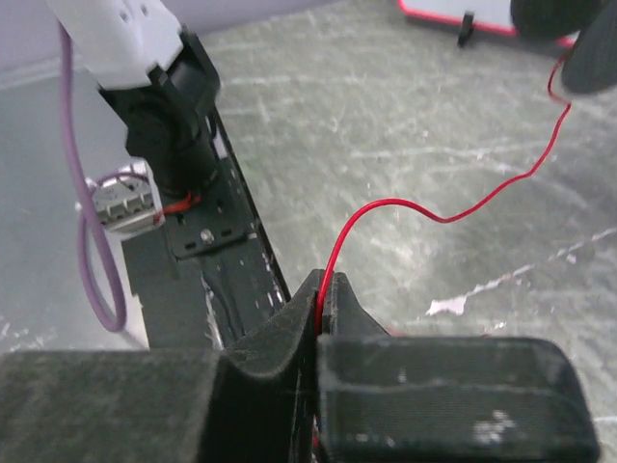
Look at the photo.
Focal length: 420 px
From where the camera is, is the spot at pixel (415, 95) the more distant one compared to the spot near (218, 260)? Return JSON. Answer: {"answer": true}
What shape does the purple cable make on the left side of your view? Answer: A hanging U-shaped loop
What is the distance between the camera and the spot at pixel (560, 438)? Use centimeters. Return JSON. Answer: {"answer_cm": 2.8}
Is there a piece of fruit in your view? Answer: No, none is visible.
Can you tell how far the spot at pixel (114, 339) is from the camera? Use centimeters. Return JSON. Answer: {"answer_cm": 37.0}
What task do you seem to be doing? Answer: I seem to be handling a thin red wire or cord with my gripper.
